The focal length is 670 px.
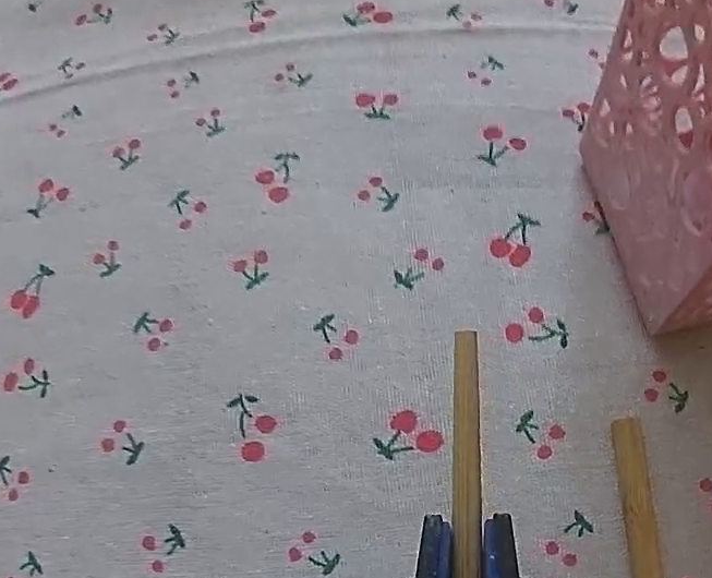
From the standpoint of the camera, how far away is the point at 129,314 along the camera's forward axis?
0.193 metres

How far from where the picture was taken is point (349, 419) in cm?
17.5

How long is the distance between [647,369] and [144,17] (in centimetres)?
22.7

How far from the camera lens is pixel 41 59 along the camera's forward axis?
0.811 feet

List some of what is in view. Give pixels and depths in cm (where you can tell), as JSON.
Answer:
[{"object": "cherry-print tablecloth", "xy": [144, 206], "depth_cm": 20.9}, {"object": "single bamboo chopstick", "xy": [466, 422]}]

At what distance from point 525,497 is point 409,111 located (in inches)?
5.00

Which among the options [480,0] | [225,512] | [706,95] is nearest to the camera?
[706,95]

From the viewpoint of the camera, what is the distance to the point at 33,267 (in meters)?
0.204

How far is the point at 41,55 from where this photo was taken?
0.248 m

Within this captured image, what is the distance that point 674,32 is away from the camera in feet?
0.422

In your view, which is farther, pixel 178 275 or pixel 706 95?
pixel 178 275

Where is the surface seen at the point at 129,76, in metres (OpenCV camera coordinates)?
(-0.087, -0.080, 0.235)

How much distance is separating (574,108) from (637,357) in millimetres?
89

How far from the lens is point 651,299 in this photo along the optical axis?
16.9cm

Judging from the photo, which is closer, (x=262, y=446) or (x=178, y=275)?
(x=262, y=446)

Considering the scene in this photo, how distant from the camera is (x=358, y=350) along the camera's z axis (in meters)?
0.183

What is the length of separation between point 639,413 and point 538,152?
89 mm

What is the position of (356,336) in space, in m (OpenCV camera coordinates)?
(0.000, 0.013, 0.185)
